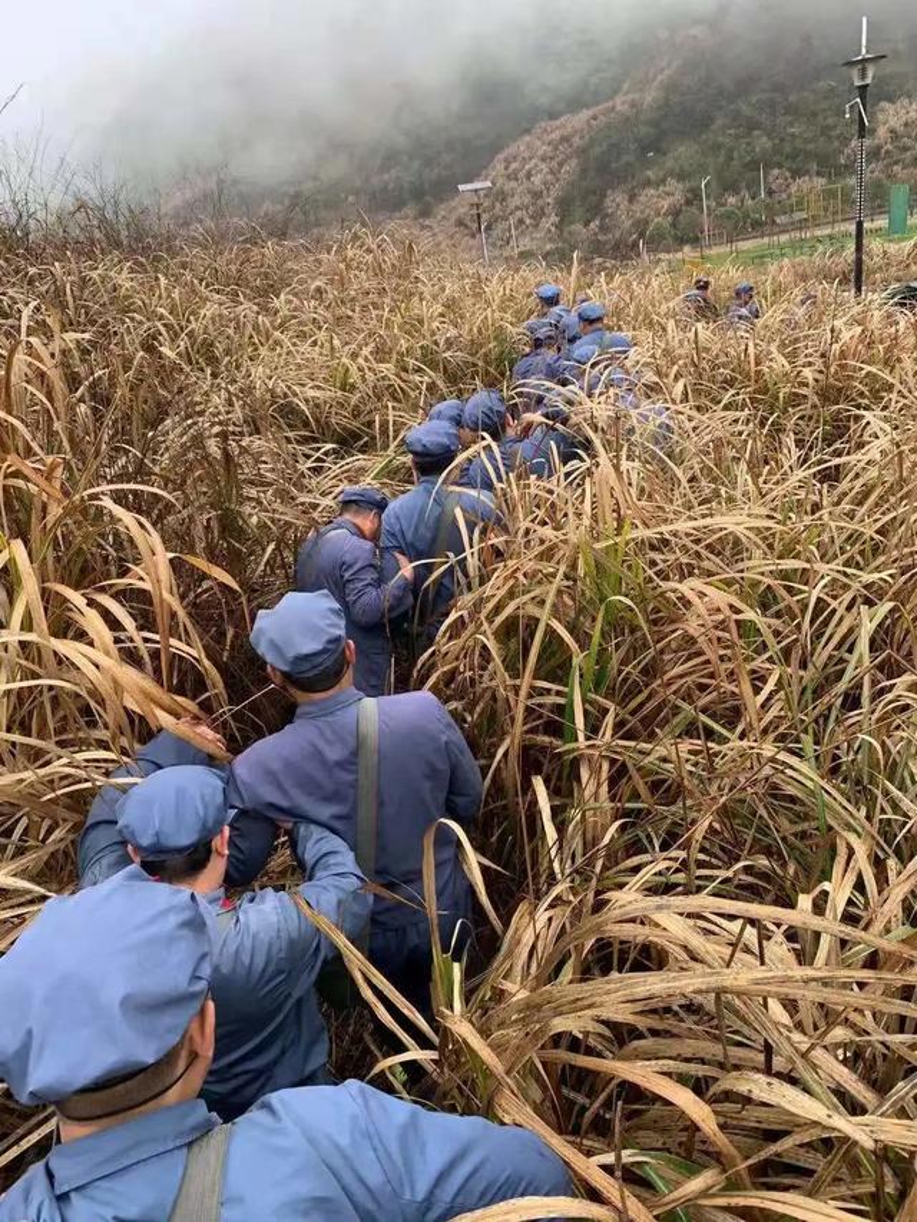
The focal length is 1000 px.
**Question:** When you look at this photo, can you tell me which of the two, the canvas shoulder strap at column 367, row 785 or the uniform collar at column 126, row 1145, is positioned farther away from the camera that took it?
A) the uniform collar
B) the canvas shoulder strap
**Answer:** B

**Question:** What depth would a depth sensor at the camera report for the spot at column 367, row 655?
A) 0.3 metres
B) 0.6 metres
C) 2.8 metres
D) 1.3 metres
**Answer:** C

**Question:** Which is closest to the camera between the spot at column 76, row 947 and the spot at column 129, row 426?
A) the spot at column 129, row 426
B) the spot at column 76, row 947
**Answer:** B

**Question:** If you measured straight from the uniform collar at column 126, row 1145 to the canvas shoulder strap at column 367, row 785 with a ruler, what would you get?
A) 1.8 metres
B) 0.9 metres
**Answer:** B

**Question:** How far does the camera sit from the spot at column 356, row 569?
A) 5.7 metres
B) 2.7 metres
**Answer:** B

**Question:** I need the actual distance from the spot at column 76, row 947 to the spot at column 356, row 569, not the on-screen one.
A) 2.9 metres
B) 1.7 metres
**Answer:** B

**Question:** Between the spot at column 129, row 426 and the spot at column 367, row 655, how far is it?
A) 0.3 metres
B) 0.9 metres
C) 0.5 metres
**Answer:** B

